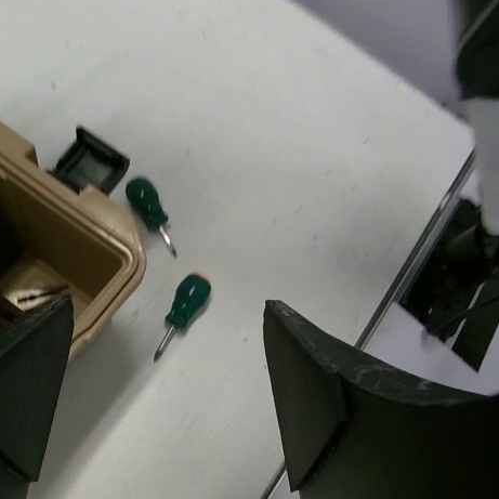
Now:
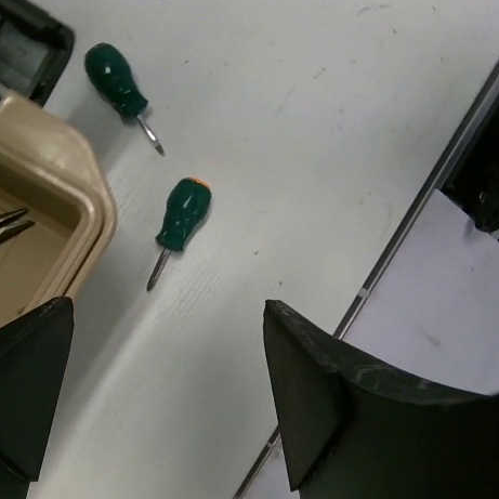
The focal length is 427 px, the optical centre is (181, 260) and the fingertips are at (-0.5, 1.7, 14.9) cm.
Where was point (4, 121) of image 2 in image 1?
[84, 201]
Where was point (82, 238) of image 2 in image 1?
[119, 278]
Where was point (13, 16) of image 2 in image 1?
[93, 149]
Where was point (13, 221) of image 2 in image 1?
[56, 293]
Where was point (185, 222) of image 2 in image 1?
[190, 306]
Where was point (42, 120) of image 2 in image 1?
[108, 202]
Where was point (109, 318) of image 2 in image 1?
[120, 382]
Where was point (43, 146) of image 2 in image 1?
[106, 217]
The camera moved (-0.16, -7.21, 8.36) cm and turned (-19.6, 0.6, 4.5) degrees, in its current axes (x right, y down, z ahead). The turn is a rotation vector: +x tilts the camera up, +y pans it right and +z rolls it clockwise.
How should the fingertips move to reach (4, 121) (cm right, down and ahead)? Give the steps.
Match in image 1: (84, 201)
Lens distortion: small
Corrected for the turn = (84, 201) rotated by (19.6, -0.6, -4.5) degrees = (57, 47)
Shift in y = 47 - 121 = -74 px
Pixels from centre = 47 - 260 = -213 px
Depth = (focal length · move down - pixels from centre · move ahead) / shift = (427 · (-7.21) - (-213) · 8.36) / (-74) = (-3078.67 - (-1780.68)) / (-74) = -1297.99 / (-74) = 17.5 cm
Right of the camera = (x - centre x) · depth / focal length = (4 - 181) · 17.5 / 427 = -7.3 cm
Down from the camera = (y - centre y) · depth / focal length = (121 - 260) · 17.5 / 427 = -5.7 cm
Offset = (right, down, depth) - fingertips = (-7.3, -5.7, 17.5) - (-0.5, 1.7, 14.9) = (-6.8, -7.4, 2.6) cm
Would the fingertips close on that exact spot? no
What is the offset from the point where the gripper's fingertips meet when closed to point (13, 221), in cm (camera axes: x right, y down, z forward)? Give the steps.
Match in image 1: (56, 293)
Lens distortion: small
Corrected for the turn = (56, 293) rotated by (19.6, -0.6, -4.5) degrees = (45, 155)
Shift in y = 155 - 221 = -66 px
Pixels from centre = 155 - 260 = -105 px
Depth = (focal length · move down - pixels from centre · move ahead) / shift = (427 · (-7.21) - (-105) · 8.36) / (-66) = (-3078.67 - (-877.8)) / (-66) = -2200.87 / (-66) = 33.3 cm
Right of the camera = (x - centre x) · depth / focal length = (13 - 181) · 33.3 / 427 = -13.1 cm
Down from the camera = (y - centre y) · depth / focal length = (221 - 260) · 33.3 / 427 = -3.0 cm
Offset = (right, down, depth) - fingertips = (-13.1, -3.0, 33.3) - (-0.5, 1.7, 14.9) = (-12.6, -4.7, 18.4) cm
Would the fingertips close on that exact spot? no
